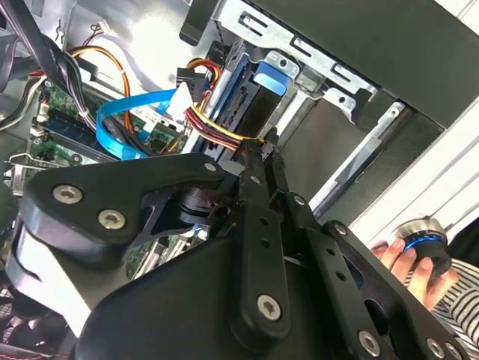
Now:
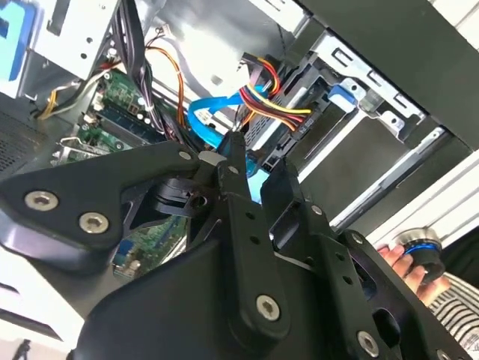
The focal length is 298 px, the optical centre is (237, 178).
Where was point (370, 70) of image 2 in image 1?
[293, 36]
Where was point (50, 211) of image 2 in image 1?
on the gripper
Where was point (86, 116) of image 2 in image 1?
[32, 129]
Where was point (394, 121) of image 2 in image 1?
[342, 100]
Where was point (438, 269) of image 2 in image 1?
[444, 262]
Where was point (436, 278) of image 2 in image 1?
[444, 272]
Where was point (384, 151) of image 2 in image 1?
[346, 139]
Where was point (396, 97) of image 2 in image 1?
[334, 68]
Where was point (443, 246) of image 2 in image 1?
[449, 236]
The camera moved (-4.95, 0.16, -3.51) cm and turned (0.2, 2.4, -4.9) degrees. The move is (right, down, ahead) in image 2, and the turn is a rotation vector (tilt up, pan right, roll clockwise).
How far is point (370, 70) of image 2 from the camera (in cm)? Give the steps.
In image 1: (293, 36)
Lens distortion: small
Corrected for the turn = (293, 36) rotated by (-0.2, -2.4, 4.9) degrees = (292, 43)
Shift in x = 292 - 370 = -78 px
Pixels from centre = 292 - 237 = 55 px
Depth = (focal length * move right - pixels from centre * move ahead) / shift = (298 * (-4.95) - 55 * (-3.51)) / (-78) = (-1475.1 - (-193.05)) / (-78) = -1282.05 / (-78) = 16.4 cm
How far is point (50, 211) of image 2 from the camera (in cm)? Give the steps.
In image 1: it moves with the camera, so can't triangulate
Depth ≈ 6.3 cm
